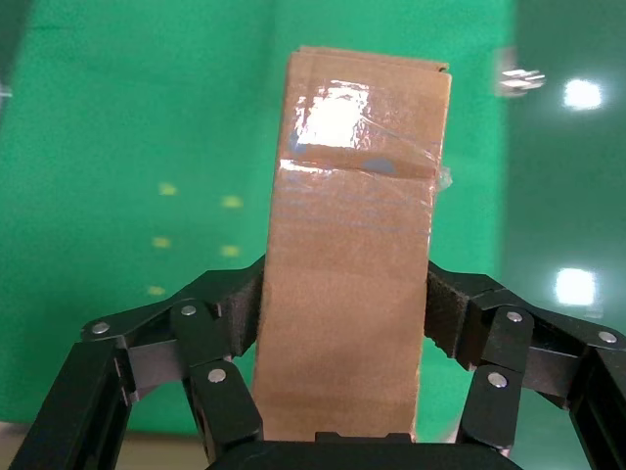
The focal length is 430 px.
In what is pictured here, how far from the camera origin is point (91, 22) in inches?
20.55

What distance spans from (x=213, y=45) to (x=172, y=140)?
0.462 ft

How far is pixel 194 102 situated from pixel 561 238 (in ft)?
1.743

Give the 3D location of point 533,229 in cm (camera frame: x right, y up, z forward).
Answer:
(30.9, 0.7, 59.2)

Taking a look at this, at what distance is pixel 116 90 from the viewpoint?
51.2 centimetres

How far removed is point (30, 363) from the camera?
443mm

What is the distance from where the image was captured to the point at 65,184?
0.481m

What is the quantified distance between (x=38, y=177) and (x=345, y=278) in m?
0.478

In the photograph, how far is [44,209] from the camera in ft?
1.549

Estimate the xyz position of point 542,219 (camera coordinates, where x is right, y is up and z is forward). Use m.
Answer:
(0.324, 0.021, 0.597)

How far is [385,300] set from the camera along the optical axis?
0.130 meters

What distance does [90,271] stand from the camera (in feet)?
1.535

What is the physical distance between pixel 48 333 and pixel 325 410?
1.415 feet

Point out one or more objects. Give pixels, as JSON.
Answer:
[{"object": "cardboard box", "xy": [354, 255]}]

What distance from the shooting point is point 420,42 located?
603mm
